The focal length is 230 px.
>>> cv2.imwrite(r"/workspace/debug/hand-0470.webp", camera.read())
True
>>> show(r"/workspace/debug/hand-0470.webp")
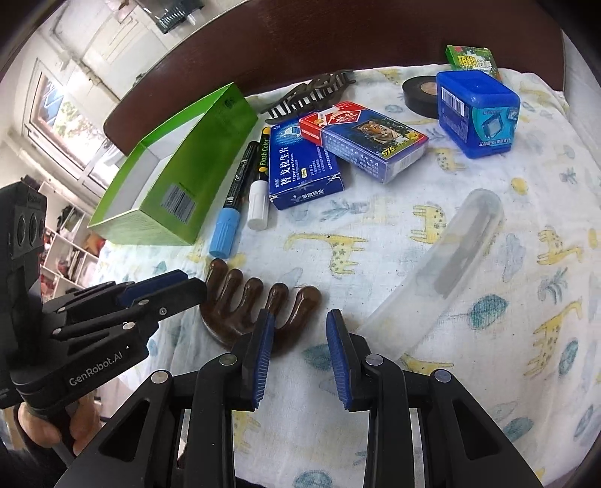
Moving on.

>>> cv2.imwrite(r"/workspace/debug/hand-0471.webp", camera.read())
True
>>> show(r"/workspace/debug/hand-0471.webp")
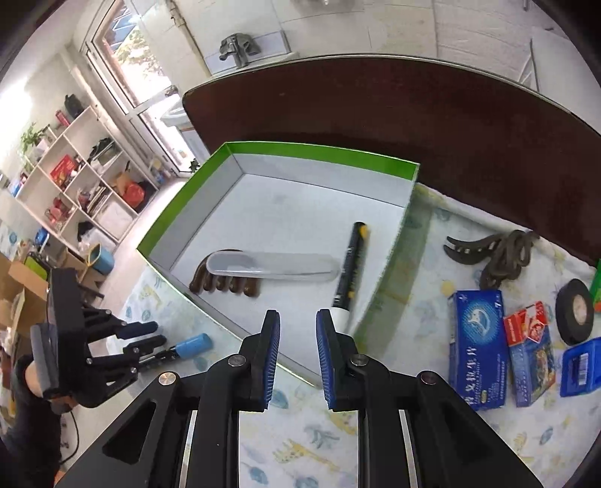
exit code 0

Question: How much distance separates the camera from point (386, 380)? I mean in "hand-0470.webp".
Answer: Around 0.069 m.

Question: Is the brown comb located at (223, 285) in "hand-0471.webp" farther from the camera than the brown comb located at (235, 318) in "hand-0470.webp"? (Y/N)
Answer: Y.

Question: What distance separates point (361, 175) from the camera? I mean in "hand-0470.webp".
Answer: Around 0.161 m.

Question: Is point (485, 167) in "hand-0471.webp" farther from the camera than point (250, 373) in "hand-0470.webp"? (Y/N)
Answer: Y.

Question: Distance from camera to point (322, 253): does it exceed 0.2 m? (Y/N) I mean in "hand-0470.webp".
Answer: N.

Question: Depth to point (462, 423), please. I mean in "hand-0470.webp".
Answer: Around 0.046 m.

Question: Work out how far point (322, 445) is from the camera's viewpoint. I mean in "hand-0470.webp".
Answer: Around 0.093 m.

